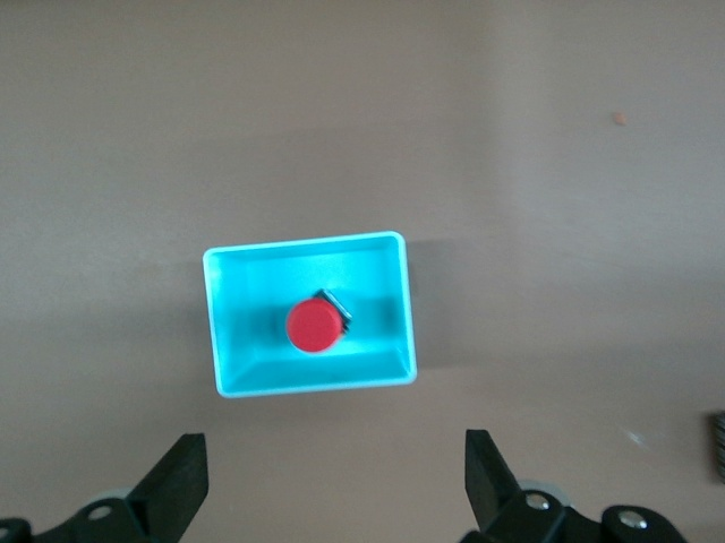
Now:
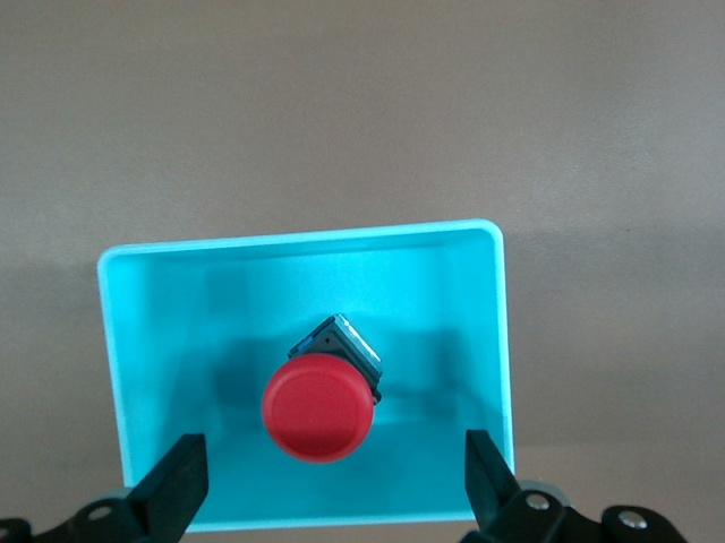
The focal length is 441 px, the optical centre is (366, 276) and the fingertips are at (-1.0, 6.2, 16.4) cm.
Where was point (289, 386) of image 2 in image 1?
[299, 313]
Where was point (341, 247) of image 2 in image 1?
[327, 249]
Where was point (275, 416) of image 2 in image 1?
[292, 328]
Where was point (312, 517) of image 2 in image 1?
[312, 384]
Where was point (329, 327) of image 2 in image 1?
[320, 293]
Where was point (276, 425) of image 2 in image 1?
[292, 333]
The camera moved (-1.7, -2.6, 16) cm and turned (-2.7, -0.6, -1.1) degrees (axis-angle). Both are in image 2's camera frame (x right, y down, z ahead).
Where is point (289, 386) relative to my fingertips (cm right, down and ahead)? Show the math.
In image 1: (299, 313)
Lens distortion: small
Without the rotation = (299, 313) rotated by (2.7, 0.6, 1.1) degrees = (303, 291)
Shift in y = 291 - 386 = -95 px
Pixels from centre = 291 - 276 = 15 px
Depth = (focal length · move down - pixels from centre · move ahead) / shift = (441 · (-2.6) - 15 · 16) / (-95) = (-1146.6 - 240) / (-95) = -1386.6 / (-95) = 14.6 cm
Right of the camera = (x - centre x) · depth / focal length = (289 - 366) · 14.6 / 441 = -2.5 cm
Down from the camera = (y - centre y) · depth / focal length = (386 - 276) · 14.6 / 441 = 3.6 cm
Offset = (right, down, depth) - fingertips = (-2.5, 3.6, 14.6) - (-1.0, 6.2, 16.4) = (-1.5, -2.6, -1.8) cm
Between the fingers? no
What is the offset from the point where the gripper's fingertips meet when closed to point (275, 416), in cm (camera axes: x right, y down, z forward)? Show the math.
In image 1: (292, 328)
Lens distortion: small
Without the rotation = (292, 328) rotated by (2.7, 0.6, 1.1) degrees = (296, 306)
Shift in y = 306 - 416 = -110 px
Pixels from centre = 306 - 276 = 30 px
Depth = (focal length · move down - pixels from centre · move ahead) / shift = (441 · (-2.6) - 30 · 16) / (-110) = (-1146.6 - 480) / (-110) = -1626.6 / (-110) = 14.8 cm
Right of the camera = (x - centre x) · depth / focal length = (275 - 366) · 14.8 / 441 = -3.1 cm
Down from the camera = (y - centre y) · depth / focal length = (416 - 276) · 14.8 / 441 = 4.7 cm
Offset = (right, down, depth) - fingertips = (-3.1, 4.7, 14.8) - (-1.0, 6.2, 16.4) = (-2.1, -1.5, -1.6) cm
Between the fingers? maybe
